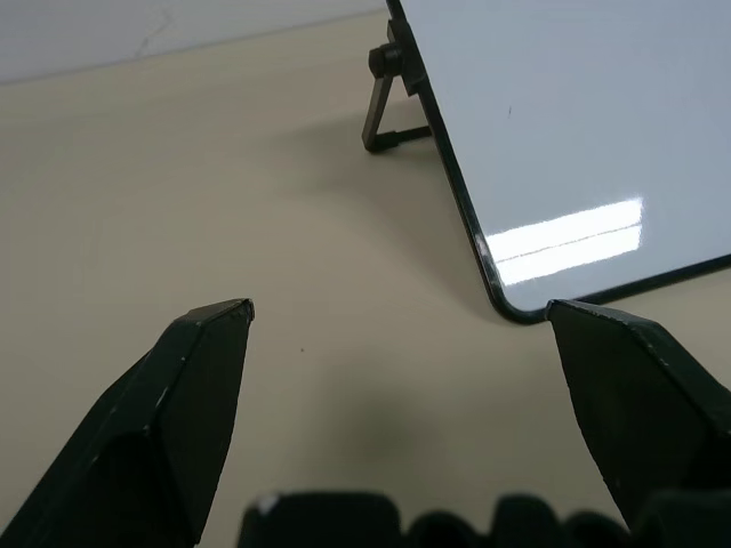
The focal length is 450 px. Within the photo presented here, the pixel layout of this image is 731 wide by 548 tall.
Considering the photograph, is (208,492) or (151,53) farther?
(151,53)

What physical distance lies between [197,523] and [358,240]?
0.147 m

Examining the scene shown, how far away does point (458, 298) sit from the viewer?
179mm

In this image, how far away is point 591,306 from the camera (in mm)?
93

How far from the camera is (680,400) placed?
0.208ft

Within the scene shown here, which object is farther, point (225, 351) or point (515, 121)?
point (515, 121)

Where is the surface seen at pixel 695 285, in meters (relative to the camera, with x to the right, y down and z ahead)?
(0.124, 0.004, 0.167)

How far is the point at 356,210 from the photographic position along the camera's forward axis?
0.703 ft

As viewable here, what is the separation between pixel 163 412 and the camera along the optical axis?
61 mm

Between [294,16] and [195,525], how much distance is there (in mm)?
366

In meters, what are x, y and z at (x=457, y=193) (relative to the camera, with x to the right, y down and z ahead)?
(0.035, -0.032, 0.173)

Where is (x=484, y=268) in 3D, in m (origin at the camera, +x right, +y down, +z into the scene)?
(0.044, -0.003, 0.166)

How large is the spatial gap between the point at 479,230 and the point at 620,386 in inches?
3.93

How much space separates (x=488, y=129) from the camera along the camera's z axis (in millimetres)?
179

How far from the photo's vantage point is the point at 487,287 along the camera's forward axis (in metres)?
0.168

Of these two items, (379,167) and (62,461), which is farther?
(379,167)

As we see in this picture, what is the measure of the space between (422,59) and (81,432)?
0.581 ft

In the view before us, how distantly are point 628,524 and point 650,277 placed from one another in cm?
11.6

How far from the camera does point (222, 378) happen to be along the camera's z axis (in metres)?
0.082

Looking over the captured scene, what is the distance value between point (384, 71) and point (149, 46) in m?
0.255

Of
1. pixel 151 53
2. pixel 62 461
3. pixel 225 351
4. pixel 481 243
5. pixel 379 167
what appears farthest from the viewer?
pixel 151 53

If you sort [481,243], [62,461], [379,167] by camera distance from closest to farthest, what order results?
[62,461] → [481,243] → [379,167]

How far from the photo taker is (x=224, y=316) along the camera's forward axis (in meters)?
0.085
